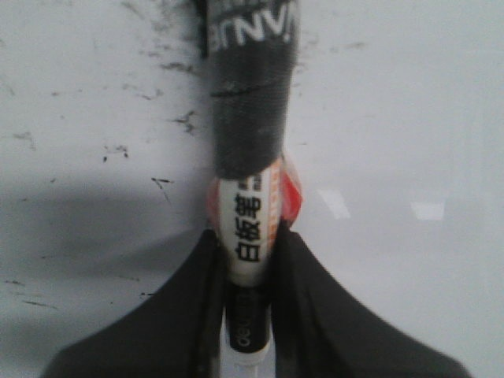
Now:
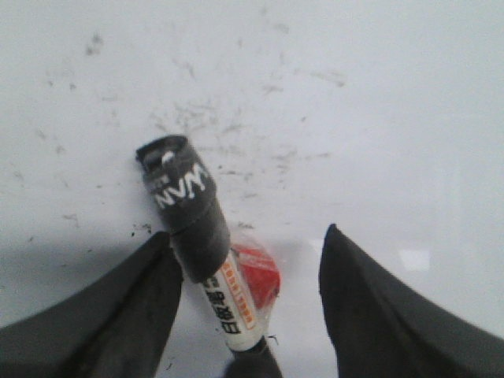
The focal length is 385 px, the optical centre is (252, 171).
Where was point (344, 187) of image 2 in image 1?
[379, 94]
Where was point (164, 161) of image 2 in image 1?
moved
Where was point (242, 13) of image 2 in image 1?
out of view
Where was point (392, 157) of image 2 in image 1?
[449, 47]
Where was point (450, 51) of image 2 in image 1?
out of view
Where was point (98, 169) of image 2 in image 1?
[52, 69]
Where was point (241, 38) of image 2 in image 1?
out of view
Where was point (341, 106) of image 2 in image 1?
out of view
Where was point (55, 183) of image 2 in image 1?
out of view
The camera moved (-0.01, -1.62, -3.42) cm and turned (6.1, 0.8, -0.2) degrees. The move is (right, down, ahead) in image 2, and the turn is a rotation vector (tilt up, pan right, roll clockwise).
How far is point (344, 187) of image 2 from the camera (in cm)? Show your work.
Match in image 1: (379, 94)
Lens distortion: small
Without the rotation = (379, 94) rotated by (-6.1, -0.8, 0.2) degrees = (371, 137)
Disparity in y = 137 - 187 = -50 px
Pixels from centre = 137 - 171 = -34 px
Depth = (focal length * move down - pixels from centre * move ahead) / disparity = (385 * (-1.62) - (-34) * (-3.42)) / (-50) = (-623.7 - 116.28) / (-50) = -739.98 / (-50) = 14.8 cm
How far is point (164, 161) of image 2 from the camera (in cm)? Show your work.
Match in image 1: it moved, so can't triangulate
Depth ~ 11.9 cm
